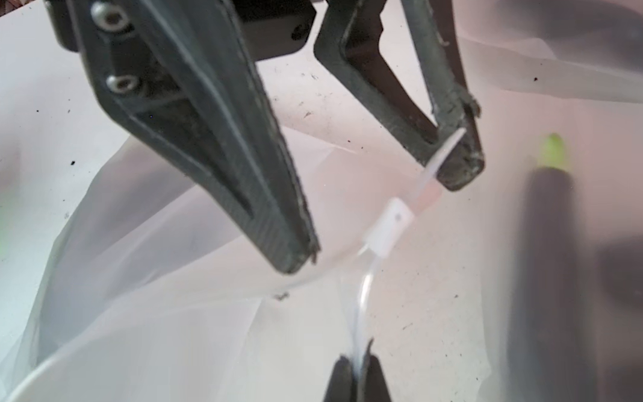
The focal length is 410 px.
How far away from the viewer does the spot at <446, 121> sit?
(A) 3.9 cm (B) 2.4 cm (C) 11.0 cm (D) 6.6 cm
C
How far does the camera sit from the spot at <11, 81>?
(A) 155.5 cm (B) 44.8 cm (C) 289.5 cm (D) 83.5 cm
B
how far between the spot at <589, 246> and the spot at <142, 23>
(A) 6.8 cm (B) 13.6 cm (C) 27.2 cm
C
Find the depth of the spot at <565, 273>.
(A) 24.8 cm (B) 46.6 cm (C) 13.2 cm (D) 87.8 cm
A
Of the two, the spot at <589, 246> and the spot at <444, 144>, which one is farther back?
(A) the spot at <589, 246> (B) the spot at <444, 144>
A
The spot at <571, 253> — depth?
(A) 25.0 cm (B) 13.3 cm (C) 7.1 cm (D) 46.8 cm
A
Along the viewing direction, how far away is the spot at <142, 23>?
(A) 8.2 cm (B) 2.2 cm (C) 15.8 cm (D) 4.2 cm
A
